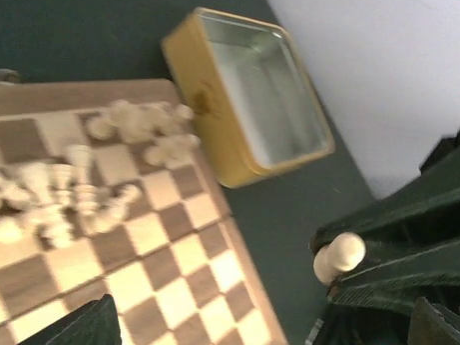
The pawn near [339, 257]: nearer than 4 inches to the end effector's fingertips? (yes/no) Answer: yes
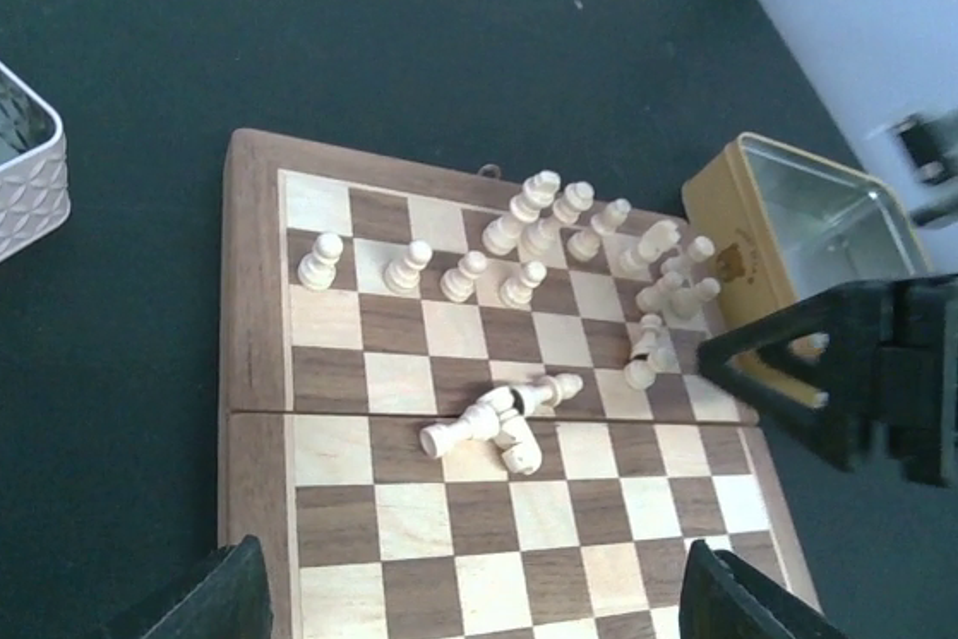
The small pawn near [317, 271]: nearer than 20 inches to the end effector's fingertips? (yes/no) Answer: yes
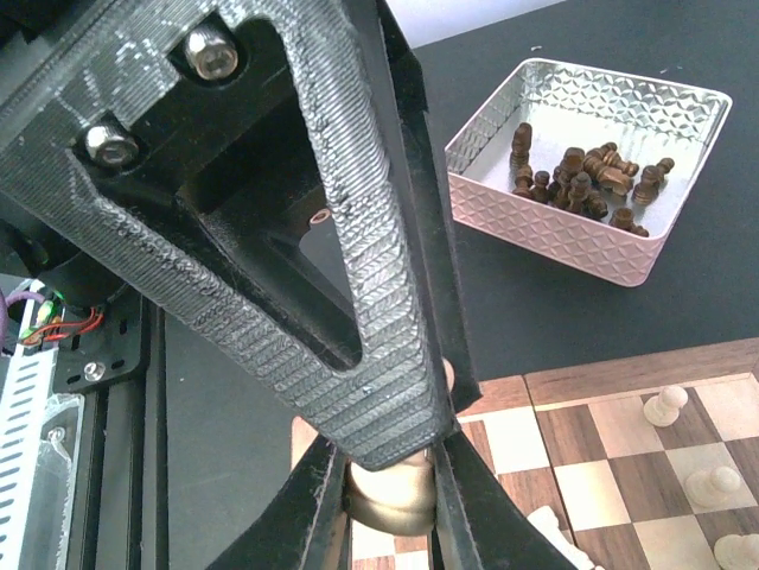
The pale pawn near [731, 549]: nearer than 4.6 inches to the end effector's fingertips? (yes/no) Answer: no
